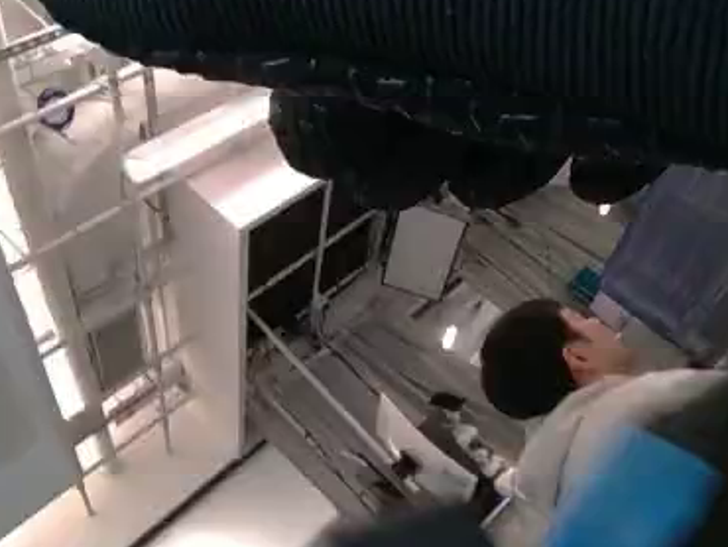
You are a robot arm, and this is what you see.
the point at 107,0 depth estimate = 8 centimeters
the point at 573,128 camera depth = 6 centimeters
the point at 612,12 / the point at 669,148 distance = 1 centimeter
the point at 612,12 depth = 6 centimeters
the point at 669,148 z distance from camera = 6 centimeters
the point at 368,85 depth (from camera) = 7 centimeters
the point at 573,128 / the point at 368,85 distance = 2 centimeters
